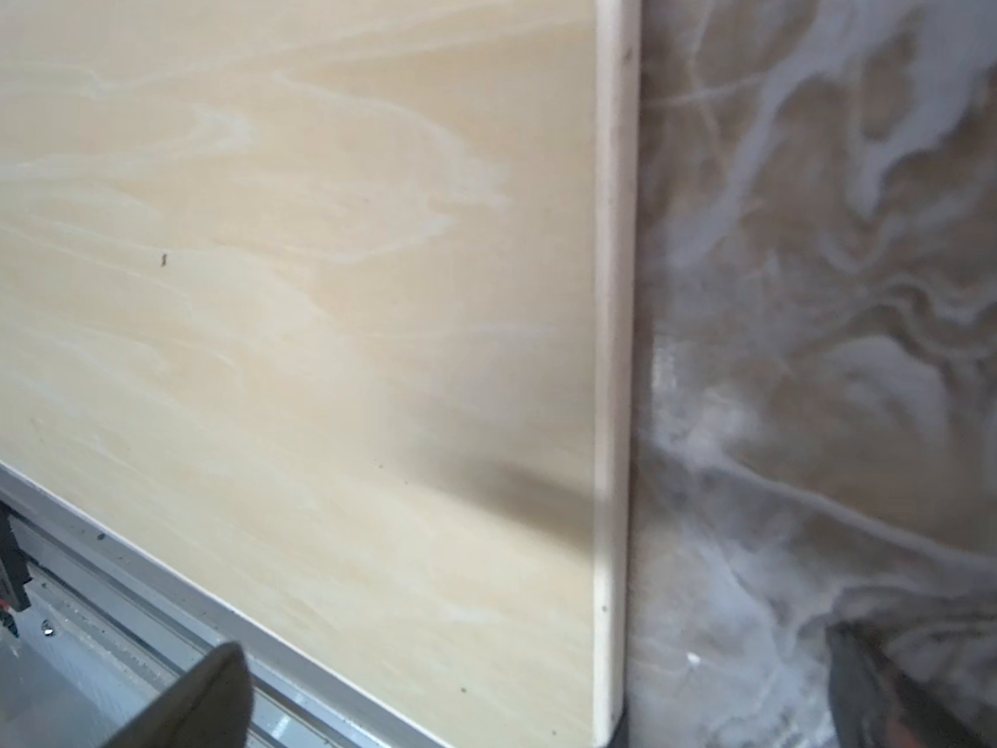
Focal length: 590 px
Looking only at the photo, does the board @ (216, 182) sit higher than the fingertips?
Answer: Yes.
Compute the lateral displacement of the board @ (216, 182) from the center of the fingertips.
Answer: Something like 7.3 centimetres left.
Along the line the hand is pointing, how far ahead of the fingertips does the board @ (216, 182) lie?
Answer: 6.6 centimetres more.
